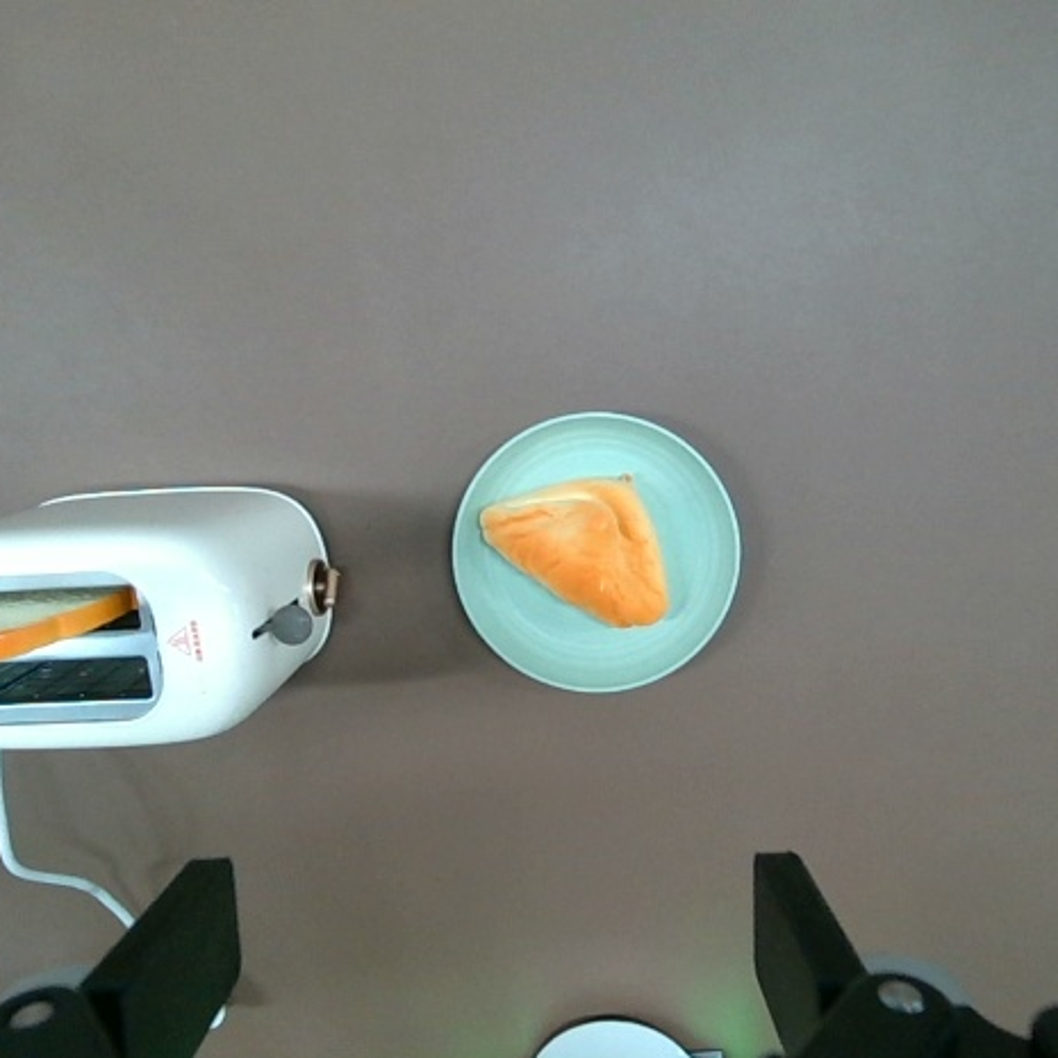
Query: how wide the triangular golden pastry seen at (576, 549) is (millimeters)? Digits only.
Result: 94
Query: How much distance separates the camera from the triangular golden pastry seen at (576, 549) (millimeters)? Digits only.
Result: 584
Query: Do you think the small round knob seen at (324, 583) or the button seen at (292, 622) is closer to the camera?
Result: button
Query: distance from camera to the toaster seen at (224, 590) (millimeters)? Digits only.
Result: 487
